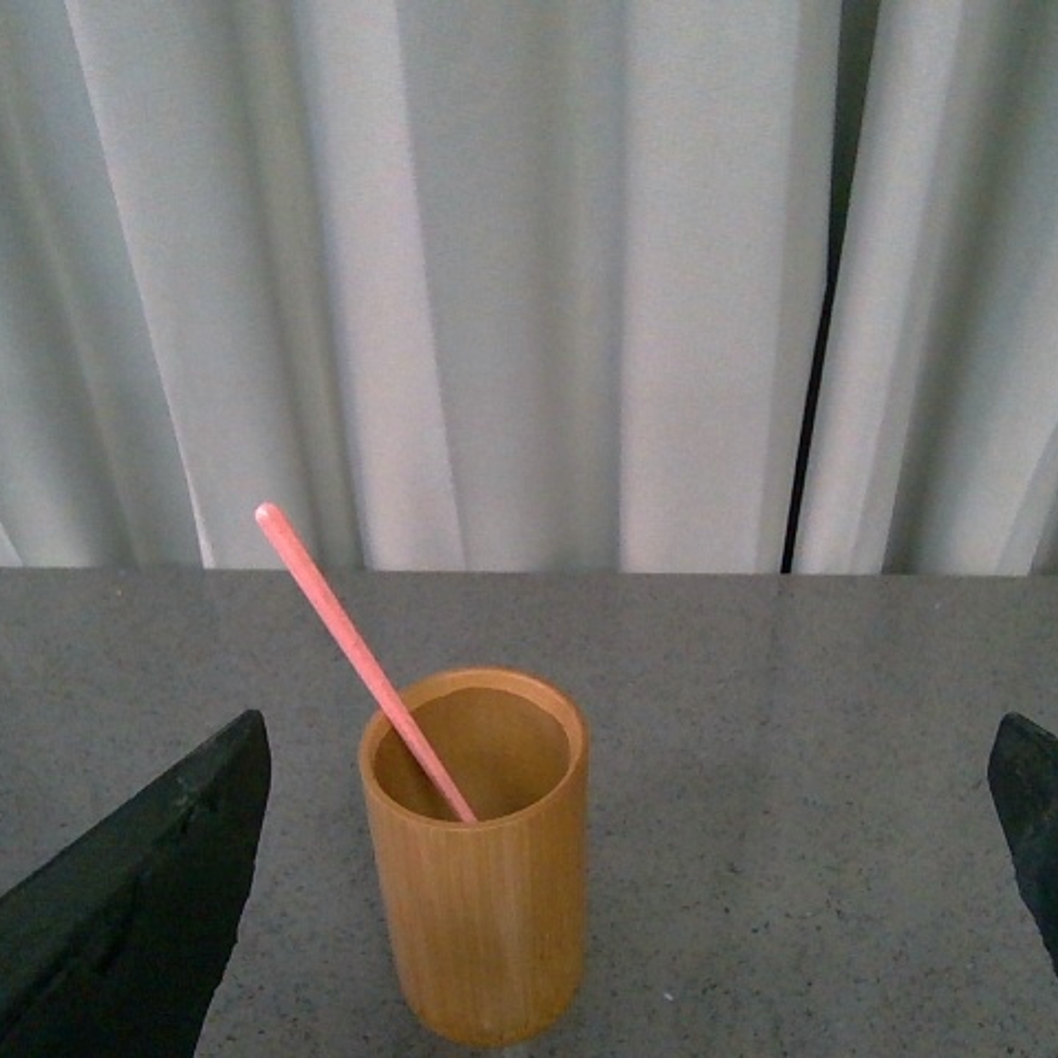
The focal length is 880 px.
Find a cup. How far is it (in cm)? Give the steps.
Pixel: (483, 898)
Edges: (375, 857), (585, 857)
Apparent size = 585 - 375 = 210 px
Physical size ~ 7.4 cm
Depth = focal length * physical size / apparent size = 880 * 7.4 / 210 = 31.0 cm
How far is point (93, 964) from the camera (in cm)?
7.0
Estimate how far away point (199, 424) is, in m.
0.594
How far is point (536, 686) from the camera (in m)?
0.332
